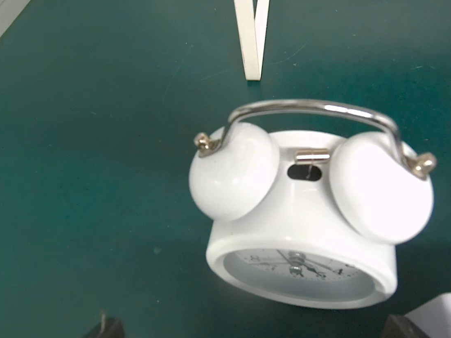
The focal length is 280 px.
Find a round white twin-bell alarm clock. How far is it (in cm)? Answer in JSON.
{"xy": [312, 200], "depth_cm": 10.1}
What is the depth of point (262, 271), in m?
0.143
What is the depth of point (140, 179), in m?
0.216
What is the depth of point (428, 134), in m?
0.203
